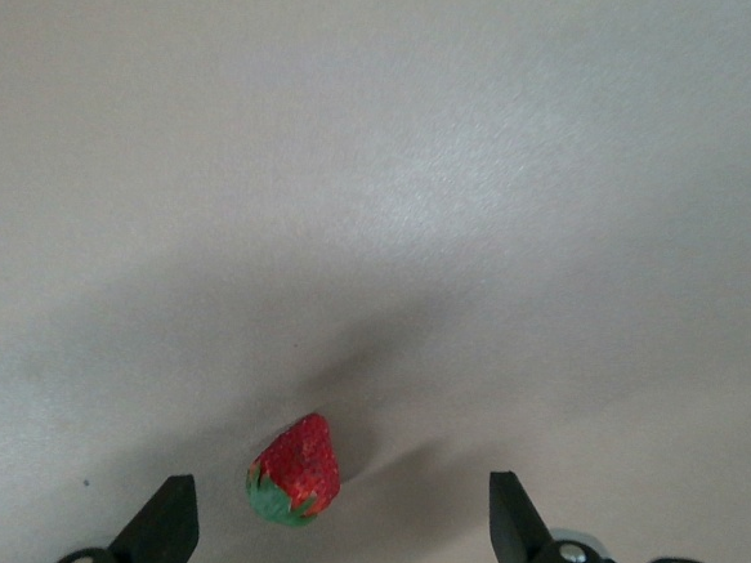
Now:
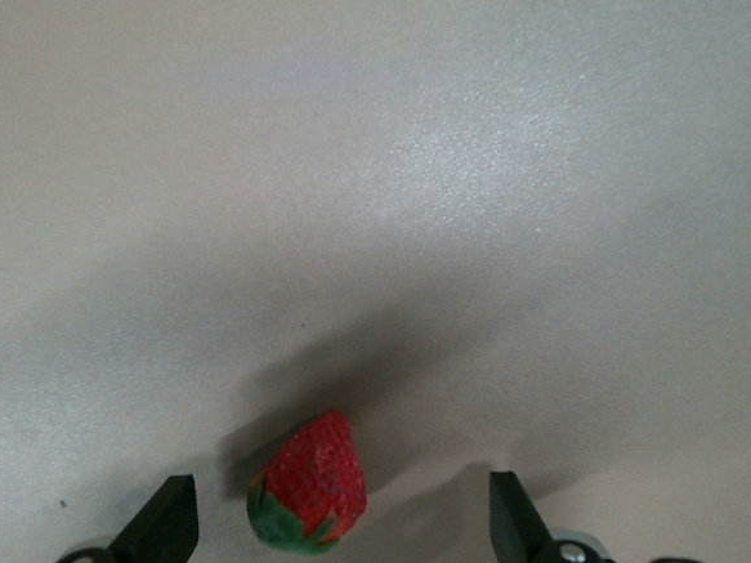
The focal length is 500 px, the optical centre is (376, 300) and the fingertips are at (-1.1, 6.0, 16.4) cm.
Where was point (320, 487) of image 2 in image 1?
[305, 472]
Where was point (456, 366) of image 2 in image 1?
[439, 365]
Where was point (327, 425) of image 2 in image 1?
[312, 426]
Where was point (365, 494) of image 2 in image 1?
[339, 481]
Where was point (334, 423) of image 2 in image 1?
[317, 424]
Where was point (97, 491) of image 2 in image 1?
[117, 472]
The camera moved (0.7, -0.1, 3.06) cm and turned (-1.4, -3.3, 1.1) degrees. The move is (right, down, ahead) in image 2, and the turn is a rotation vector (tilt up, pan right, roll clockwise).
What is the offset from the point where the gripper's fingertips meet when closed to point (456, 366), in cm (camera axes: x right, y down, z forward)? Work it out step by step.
Match in image 1: (439, 365)
Lens distortion: small
Corrected for the turn = (439, 365) rotated by (1.4, 3.3, -1.1) degrees = (469, 352)
Parallax in y = 352 - 366 = -14 px
Pixels from centre = 352 - 300 = 52 px
Depth = (focal length * move down - pixels from centre * move ahead) / parallax = (500 * (-0.1) - 52 * 3.06) / (-14) = (-50 - 159.12) / (-14) = -209.12 / (-14) = 14.9 cm
Right of the camera = (x - centre x) * depth / focal length = (456 - 376) * 14.9 / 500 = 2.4 cm
Down from the camera = (y - centre y) * depth / focal length = (366 - 300) * 14.9 / 500 = 2.0 cm
Offset = (right, down, depth) - fingertips = (2.4, 2.0, 14.9) - (-1.1, 6.0, 16.4) = (3.5, -4.0, -1.5) cm
Between the fingers? no
